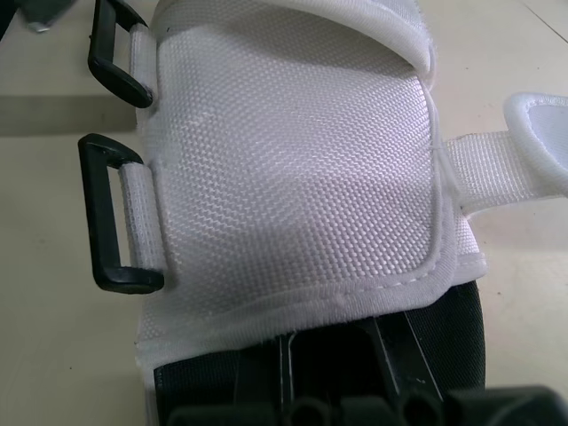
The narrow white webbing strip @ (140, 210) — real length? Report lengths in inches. Approximately 1.0 in
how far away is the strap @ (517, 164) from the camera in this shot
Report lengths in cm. Approximately 9.7 cm
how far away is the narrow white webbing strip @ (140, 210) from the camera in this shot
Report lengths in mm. Approximately 79 mm
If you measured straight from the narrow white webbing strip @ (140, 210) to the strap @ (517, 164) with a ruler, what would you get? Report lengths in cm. Approximately 10.1 cm
